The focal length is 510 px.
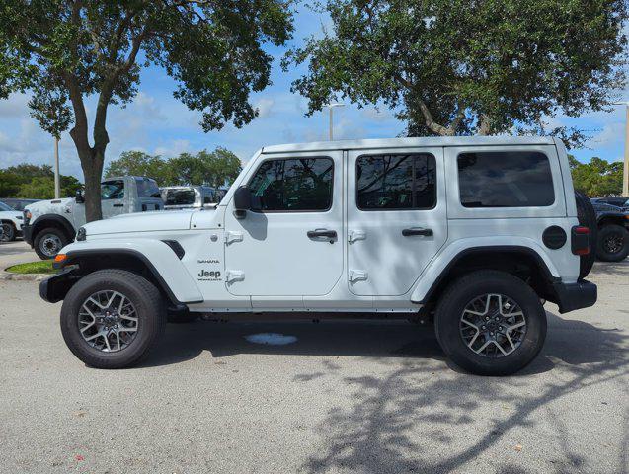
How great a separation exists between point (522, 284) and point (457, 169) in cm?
111

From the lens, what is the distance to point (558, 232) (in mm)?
4293

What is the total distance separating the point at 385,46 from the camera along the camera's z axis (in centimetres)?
977

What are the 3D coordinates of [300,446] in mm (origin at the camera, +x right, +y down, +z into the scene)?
(-85, 1292, 3160)

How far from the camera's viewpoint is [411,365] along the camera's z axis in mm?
4707

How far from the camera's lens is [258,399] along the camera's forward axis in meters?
3.91

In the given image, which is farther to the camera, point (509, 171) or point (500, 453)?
point (509, 171)

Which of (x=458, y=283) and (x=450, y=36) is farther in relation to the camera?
(x=450, y=36)

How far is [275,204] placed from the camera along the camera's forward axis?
4.53 metres

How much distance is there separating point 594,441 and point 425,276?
1689 mm

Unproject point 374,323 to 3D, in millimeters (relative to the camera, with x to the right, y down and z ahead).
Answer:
(743, 1066, 6332)

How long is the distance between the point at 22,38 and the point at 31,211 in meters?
4.92

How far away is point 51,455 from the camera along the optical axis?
3.06 m

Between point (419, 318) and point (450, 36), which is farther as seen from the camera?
point (450, 36)

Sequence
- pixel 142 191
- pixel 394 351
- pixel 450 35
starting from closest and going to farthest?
pixel 394 351
pixel 450 35
pixel 142 191

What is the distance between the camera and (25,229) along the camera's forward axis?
1216 centimetres

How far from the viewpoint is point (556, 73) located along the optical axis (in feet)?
29.3

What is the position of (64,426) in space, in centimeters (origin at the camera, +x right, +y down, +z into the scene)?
(-169, 128, 346)

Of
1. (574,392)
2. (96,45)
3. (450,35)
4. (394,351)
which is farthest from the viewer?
(96,45)

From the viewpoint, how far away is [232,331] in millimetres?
6008

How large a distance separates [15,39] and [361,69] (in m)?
5.93

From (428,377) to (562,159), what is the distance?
219 cm

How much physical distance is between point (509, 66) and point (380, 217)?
571cm
